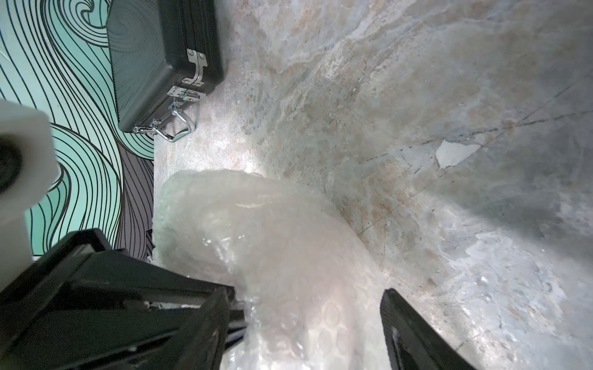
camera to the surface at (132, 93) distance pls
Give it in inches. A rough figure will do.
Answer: approximately 13 in
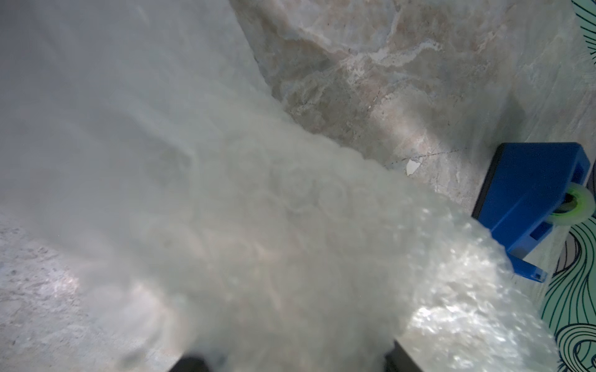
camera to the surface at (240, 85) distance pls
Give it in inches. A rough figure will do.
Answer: approximately 5 in
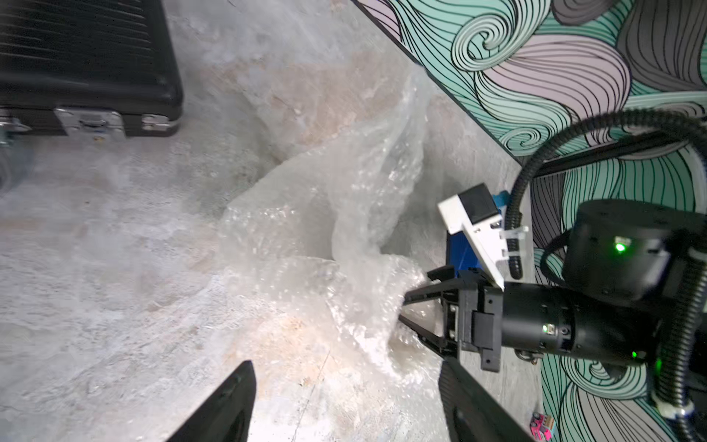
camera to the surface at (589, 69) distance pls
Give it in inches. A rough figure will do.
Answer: approximately 19 in
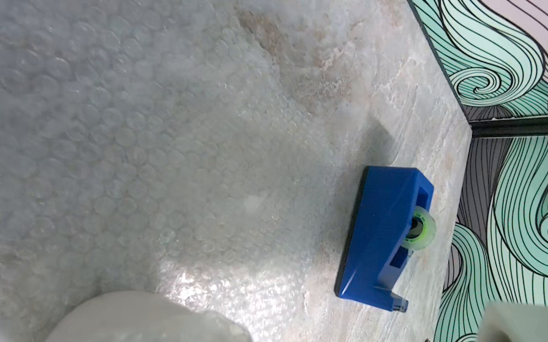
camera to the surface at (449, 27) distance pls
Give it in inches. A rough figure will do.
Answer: approximately 18 in
